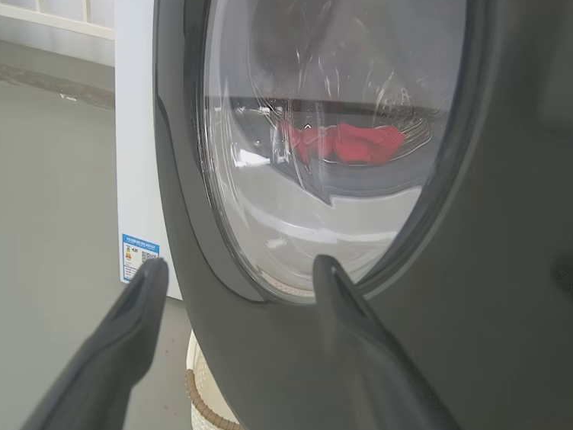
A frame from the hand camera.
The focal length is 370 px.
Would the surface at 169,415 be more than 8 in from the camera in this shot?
Yes.

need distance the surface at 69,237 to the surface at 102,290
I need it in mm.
171 mm.

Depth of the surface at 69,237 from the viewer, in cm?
75.6 cm.

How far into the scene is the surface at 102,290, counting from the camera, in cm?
67.8 cm.

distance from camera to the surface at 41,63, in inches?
45.0 in.

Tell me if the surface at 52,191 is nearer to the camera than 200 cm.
Yes.

